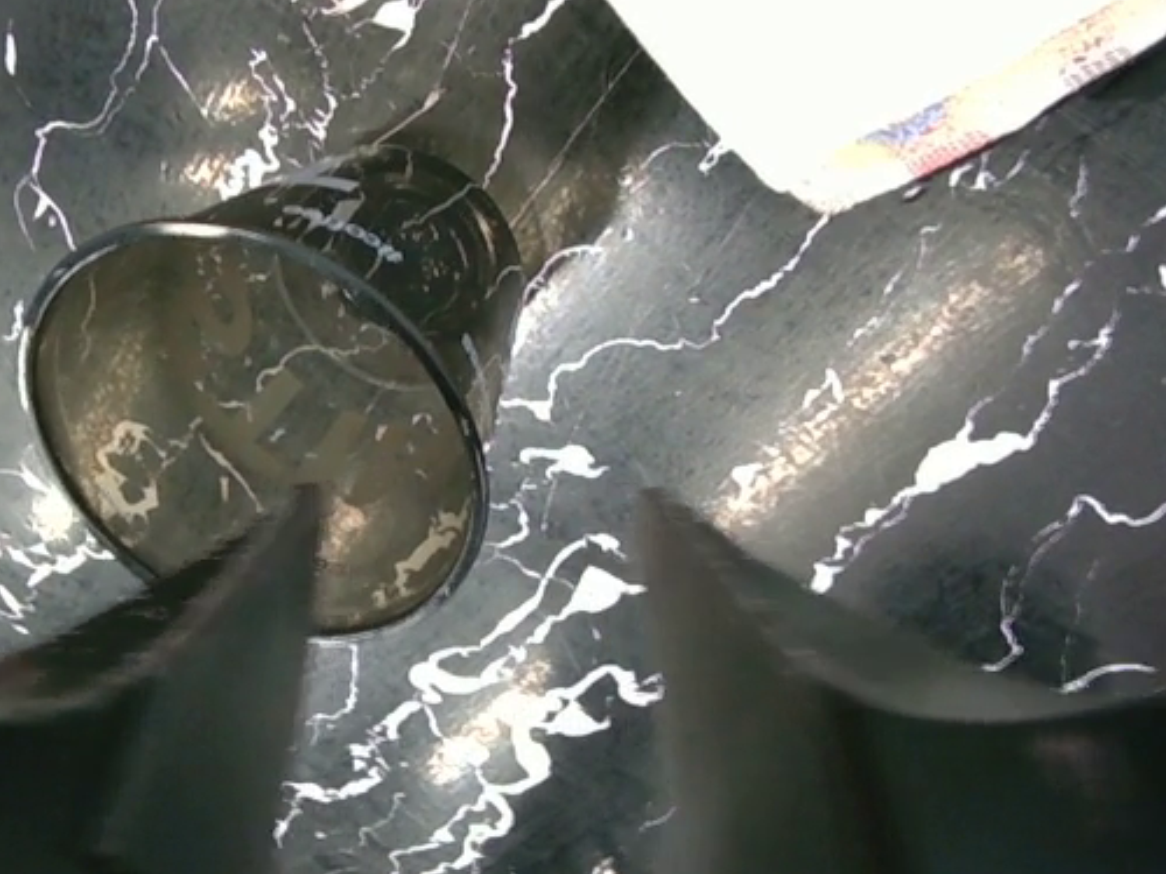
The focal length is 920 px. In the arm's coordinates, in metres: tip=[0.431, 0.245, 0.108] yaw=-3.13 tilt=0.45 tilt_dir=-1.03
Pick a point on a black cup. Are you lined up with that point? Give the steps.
Black cup: pixel (243, 350)
Spot straight below the gripper: (571, 285)
Offset right in the image ≈ -0.096 m
Offset up in the image ≈ -0.030 m
Image right, in the arm's axes = (cos(yaw), sin(yaw)) = (cos(-3.13), sin(-3.13)) = (-1.000, -0.012)
Image up, in the arm's axes = (-sin(yaw), cos(yaw)) = (0.012, -1.000)
Move = offset right × image right + offset up × image up = -0.096 × (-1.000, -0.012) + (-0.030) × (0.012, -1.000) = (0.096, 0.031) m
New position = tip + move = (0.431, 0.245) + (0.096, 0.031) = (0.527, 0.276) m
Length of the move = √(0.096² + 0.031²) = 0.101 m
Lined up (within 0.02 m)? 0.101 ≥ 0.02, so no
